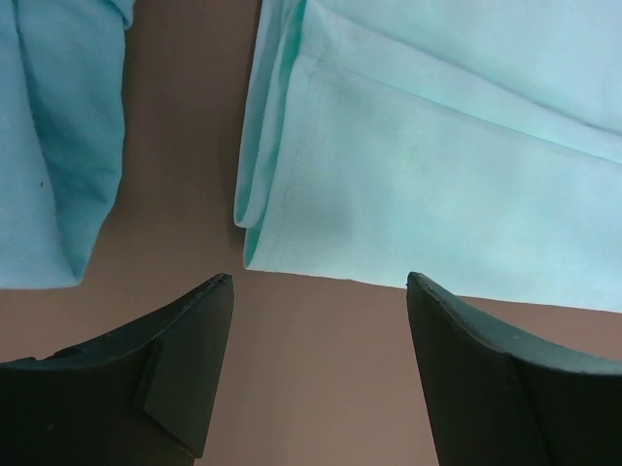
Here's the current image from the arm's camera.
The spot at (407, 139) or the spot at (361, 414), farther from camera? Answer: spot at (361, 414)
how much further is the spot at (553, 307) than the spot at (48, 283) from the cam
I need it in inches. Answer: 4.7
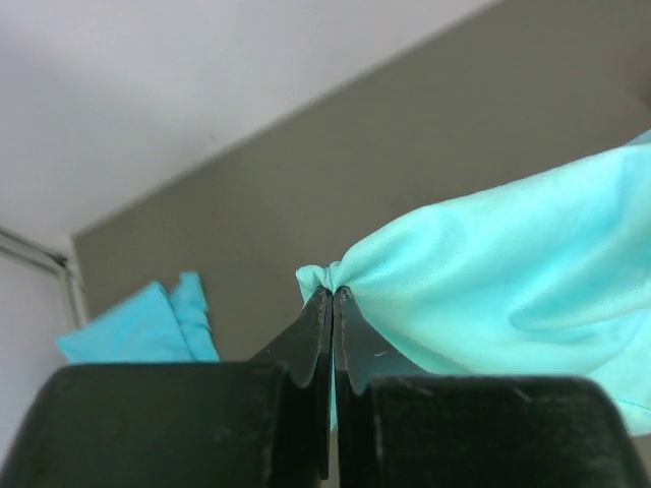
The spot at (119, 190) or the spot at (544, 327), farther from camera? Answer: spot at (119, 190)
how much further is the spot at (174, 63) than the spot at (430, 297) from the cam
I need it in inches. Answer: 13.7
